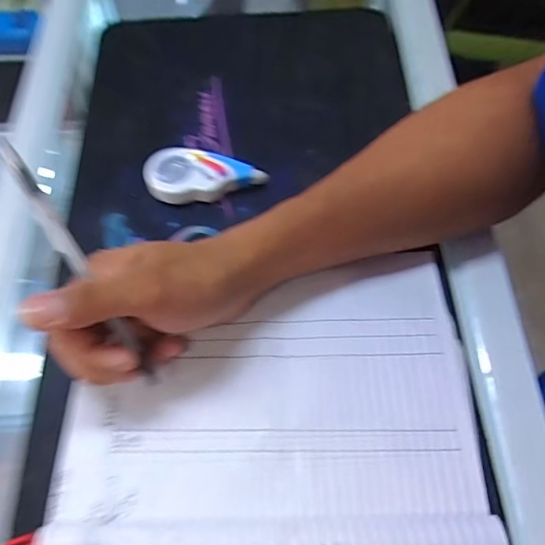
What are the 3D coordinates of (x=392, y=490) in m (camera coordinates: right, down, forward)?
(0.069, 0.127, 0.279)

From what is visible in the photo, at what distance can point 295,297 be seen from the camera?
345 millimetres

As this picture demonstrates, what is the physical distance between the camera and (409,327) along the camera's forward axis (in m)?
0.334

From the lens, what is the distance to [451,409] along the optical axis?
0.998 feet

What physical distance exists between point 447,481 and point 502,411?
67mm

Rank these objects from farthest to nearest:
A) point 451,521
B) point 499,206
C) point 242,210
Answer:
point 242,210 > point 499,206 > point 451,521

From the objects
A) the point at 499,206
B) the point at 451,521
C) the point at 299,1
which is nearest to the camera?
the point at 451,521

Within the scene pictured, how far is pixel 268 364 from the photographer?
316mm

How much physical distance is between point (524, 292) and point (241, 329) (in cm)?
139.4

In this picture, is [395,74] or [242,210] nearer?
[242,210]

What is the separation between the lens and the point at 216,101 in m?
0.446

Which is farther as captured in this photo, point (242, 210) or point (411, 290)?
point (242, 210)

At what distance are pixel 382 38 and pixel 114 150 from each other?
279 millimetres

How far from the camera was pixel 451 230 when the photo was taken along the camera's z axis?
34.8 centimetres

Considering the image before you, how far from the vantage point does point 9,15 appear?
3.862 ft

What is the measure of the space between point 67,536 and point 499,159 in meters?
0.342

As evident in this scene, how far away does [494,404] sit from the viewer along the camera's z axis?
0.322 m

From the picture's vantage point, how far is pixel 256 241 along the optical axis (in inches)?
11.82

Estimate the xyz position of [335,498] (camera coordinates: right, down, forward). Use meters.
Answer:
(0.037, 0.132, 0.276)

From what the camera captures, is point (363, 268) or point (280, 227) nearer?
point (280, 227)

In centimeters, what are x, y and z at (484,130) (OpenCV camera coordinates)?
(13.3, -8.9, 32.8)

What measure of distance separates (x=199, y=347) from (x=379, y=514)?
0.496 feet

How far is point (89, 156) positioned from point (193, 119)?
0.317ft
